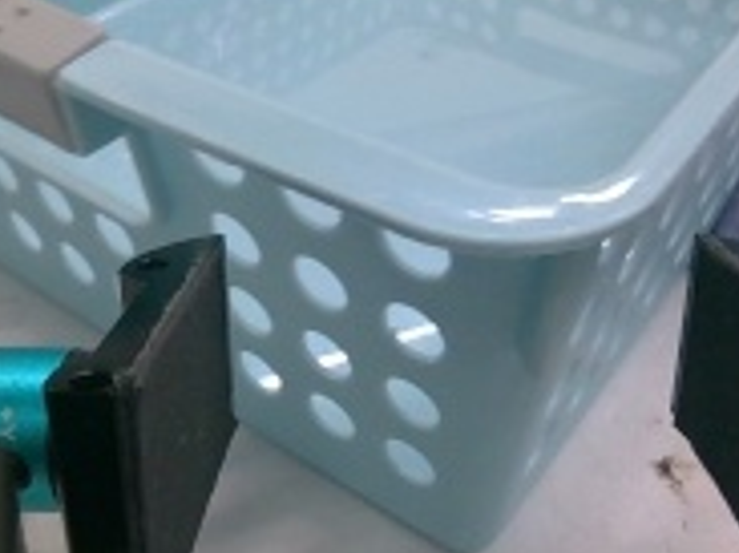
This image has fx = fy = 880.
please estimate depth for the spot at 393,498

~15.3 cm

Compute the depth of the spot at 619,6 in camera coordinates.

~29.7 cm

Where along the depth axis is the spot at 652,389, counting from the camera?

~17.7 cm

